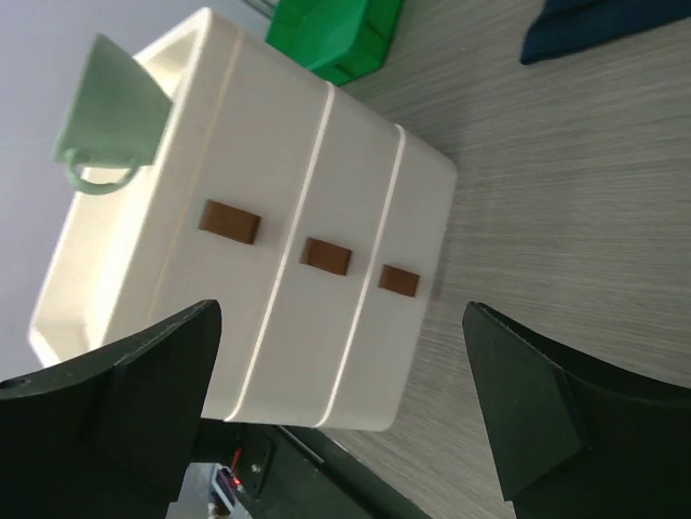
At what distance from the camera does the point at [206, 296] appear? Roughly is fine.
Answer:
275 millimeters
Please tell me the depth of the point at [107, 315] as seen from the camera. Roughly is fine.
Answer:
250 millimeters
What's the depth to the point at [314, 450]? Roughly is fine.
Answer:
466 millimeters
